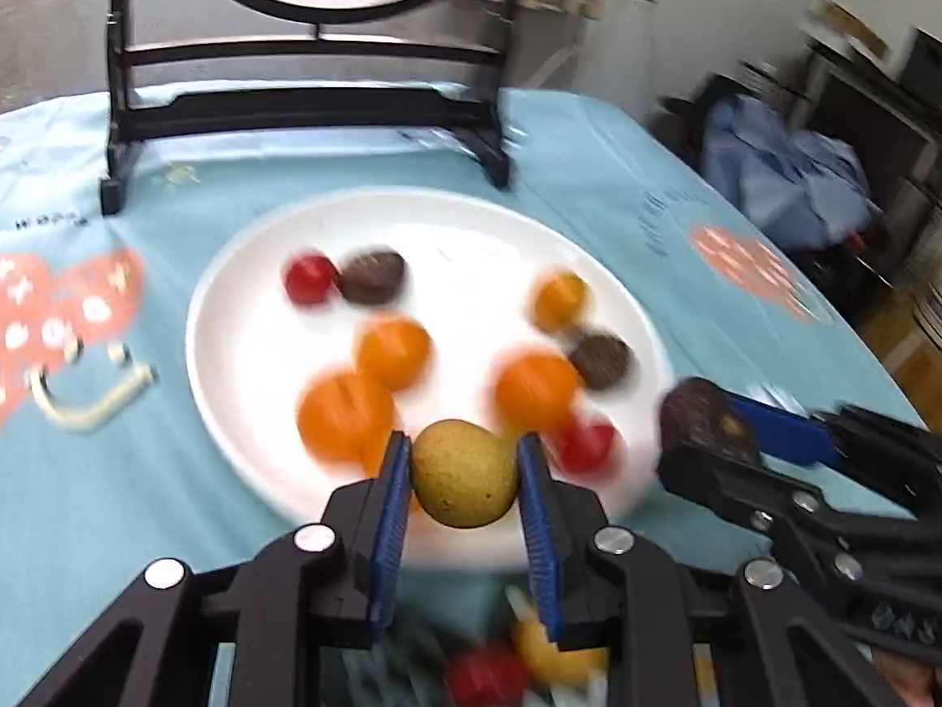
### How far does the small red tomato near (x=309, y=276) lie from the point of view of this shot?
10.5 in.

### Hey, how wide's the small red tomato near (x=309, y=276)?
1.2 in.

